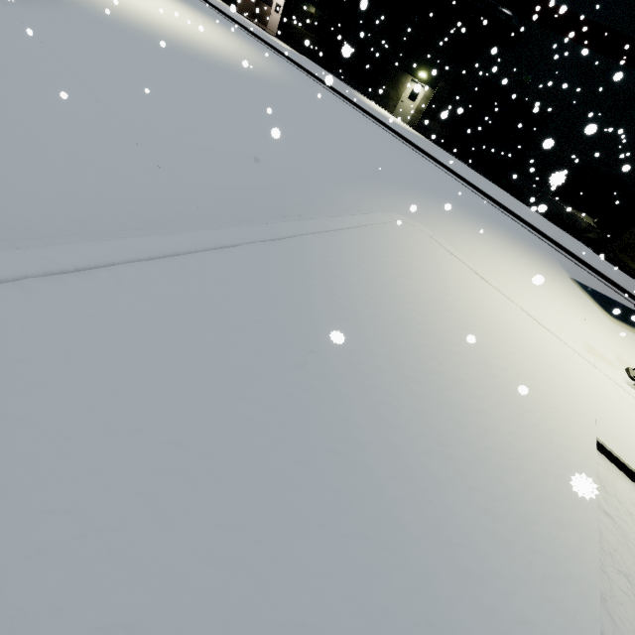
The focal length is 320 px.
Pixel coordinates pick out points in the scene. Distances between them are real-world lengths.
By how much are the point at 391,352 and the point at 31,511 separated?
334 cm

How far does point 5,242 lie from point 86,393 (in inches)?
75.3

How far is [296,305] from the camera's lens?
147 inches

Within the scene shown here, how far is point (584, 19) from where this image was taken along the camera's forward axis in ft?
56.4

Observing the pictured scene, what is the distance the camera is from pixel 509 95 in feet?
66.7

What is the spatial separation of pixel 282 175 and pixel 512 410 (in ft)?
20.5

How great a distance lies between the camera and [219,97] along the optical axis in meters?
9.16

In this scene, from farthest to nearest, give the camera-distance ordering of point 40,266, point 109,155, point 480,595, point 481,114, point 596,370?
point 481,114, point 596,370, point 109,155, point 40,266, point 480,595

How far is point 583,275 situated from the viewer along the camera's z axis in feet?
45.5

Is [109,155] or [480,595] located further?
[109,155]

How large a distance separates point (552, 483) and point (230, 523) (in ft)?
11.5

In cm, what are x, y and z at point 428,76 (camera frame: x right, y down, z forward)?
(786, -1709, 2255)

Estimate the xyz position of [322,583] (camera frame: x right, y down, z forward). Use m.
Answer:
(0.03, 1.67, 1.99)

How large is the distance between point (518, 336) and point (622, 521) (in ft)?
9.52

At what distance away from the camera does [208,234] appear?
392cm

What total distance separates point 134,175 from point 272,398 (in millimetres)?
4077

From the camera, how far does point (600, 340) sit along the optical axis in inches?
338

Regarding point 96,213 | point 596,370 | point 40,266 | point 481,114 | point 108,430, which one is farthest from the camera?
point 481,114

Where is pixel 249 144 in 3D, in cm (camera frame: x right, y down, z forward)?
(-162, -413, 758)

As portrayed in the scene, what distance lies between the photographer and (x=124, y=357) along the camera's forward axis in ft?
8.03

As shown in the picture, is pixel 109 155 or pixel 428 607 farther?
pixel 109 155

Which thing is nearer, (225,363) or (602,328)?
(225,363)

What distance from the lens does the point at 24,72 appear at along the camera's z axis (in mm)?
5383
